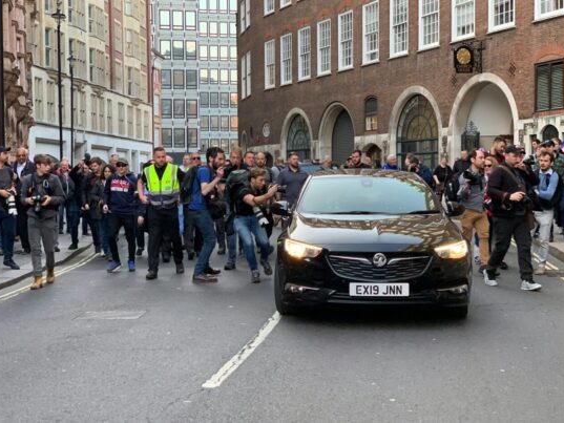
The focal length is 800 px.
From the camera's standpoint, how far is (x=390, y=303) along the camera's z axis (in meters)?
7.36

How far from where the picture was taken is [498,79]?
26.8m

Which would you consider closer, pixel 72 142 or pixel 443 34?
pixel 443 34

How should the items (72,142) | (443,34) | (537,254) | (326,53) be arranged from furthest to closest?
(72,142)
(326,53)
(443,34)
(537,254)

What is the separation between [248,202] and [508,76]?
1782 cm

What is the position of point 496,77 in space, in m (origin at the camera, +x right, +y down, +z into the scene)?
(7.19, -4.51, 26.93)

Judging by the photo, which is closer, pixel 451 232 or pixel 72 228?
pixel 451 232

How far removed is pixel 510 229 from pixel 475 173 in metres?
2.03

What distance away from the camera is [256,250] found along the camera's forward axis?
48.3 ft

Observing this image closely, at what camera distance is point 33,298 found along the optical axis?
9.97 meters

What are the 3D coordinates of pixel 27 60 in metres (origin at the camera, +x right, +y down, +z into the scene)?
(-13.19, -7.85, 41.73)

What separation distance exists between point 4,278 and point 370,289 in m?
6.19

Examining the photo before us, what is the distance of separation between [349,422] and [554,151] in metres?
11.3

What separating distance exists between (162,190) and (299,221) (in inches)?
154

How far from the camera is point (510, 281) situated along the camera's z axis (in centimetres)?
1050

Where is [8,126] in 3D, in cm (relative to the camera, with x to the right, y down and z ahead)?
(-1076, -335, 3168)

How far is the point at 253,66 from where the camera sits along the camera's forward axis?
4713cm

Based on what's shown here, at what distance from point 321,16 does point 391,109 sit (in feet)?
25.9

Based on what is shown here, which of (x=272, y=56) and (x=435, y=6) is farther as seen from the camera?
(x=272, y=56)

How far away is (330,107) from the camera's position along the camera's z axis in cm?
3831

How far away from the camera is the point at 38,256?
10.7 meters

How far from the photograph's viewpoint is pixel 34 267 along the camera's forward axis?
10753 millimetres

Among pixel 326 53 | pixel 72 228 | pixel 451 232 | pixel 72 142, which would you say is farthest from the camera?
pixel 72 142
